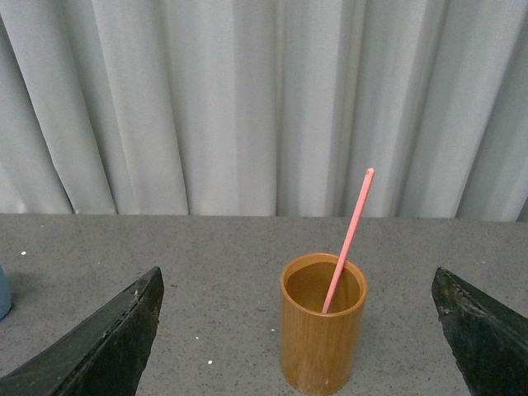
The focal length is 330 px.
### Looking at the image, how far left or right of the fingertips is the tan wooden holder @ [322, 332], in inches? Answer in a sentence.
The sideways correction needed to align the end effector with the tan wooden holder @ [322, 332] is 1.7 in right.

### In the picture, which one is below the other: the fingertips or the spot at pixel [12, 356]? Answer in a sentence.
In the picture, the spot at pixel [12, 356] is below the fingertips.

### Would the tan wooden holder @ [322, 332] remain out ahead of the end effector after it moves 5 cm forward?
Yes

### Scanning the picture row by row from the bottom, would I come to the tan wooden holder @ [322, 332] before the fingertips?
Yes.

